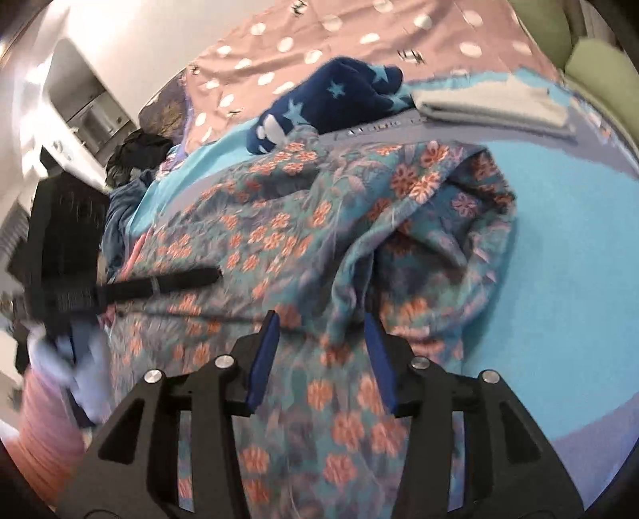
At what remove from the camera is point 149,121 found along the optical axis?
1.05 metres

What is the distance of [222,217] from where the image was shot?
0.28 m

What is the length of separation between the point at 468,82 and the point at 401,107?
0.29m

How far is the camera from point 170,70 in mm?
915

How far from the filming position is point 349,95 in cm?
29.7

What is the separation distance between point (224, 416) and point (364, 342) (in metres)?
0.10

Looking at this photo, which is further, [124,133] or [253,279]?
[124,133]

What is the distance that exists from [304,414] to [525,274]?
16.1 centimetres

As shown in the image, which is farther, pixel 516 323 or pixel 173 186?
pixel 173 186

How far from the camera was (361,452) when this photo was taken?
0.10 metres

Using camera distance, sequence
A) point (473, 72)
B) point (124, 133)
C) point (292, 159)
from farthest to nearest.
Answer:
point (124, 133), point (473, 72), point (292, 159)

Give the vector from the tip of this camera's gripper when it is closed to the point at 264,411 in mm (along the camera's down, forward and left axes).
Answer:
(65, 1, 36)

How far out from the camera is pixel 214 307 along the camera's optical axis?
0.20 metres

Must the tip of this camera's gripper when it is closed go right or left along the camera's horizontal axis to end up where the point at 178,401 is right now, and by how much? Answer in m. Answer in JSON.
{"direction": "left", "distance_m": 0.047}

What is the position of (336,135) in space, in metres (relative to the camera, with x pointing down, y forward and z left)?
(-0.162, 0.308, -0.022)

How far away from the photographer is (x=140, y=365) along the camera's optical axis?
200mm

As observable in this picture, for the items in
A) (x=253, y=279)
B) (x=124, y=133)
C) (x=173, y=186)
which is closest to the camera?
(x=253, y=279)

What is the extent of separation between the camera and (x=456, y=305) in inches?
4.53

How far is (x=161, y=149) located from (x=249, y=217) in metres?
1.09

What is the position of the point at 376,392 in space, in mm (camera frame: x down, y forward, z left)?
(75, 114, -31)

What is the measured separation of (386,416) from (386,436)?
0.46 inches

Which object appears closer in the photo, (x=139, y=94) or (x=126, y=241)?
(x=126, y=241)

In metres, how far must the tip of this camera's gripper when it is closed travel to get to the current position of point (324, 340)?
0.02

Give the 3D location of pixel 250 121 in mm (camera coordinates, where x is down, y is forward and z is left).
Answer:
(-367, 593, 192)

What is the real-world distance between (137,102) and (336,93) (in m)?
1.79

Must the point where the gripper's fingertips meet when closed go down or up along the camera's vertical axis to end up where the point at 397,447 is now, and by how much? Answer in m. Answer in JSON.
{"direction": "down", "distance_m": 0.062}

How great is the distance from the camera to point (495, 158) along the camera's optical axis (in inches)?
6.79
